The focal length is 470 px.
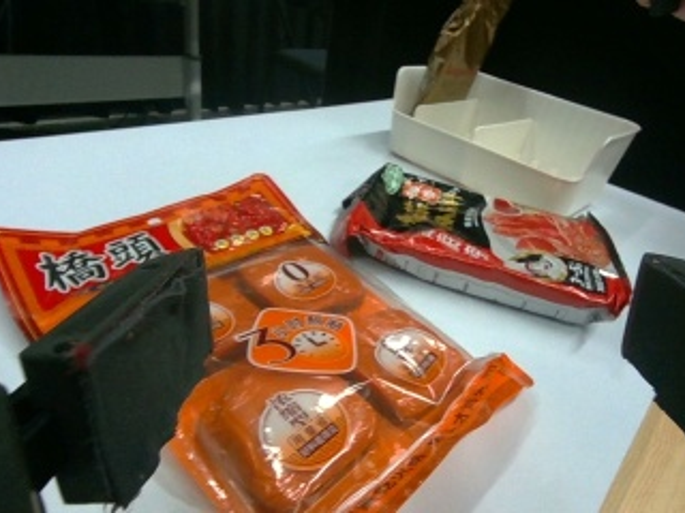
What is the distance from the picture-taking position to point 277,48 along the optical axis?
2505 millimetres

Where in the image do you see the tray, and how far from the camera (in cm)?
[564,150], 50.8 cm

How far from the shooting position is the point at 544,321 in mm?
305

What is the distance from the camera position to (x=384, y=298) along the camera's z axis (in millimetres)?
275

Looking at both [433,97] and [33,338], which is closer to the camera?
[33,338]

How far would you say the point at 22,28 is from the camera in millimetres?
1648

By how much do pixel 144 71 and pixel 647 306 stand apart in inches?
75.59

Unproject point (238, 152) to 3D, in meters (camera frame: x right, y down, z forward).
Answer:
(-0.103, -0.104, 0.474)

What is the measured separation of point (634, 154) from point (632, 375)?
0.605 m

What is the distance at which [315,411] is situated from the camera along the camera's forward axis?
7.36 inches

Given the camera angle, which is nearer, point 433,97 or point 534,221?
point 534,221

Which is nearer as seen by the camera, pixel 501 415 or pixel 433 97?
pixel 501 415

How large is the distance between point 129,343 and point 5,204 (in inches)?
13.25

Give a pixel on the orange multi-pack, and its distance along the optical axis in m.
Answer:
(307, 394), 0.193 m

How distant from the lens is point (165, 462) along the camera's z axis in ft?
0.619

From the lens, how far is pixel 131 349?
0.223 feet

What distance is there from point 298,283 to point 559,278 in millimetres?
166

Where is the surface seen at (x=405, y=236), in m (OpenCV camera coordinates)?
(0.044, -0.014, 0.319)

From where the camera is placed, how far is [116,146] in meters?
0.442
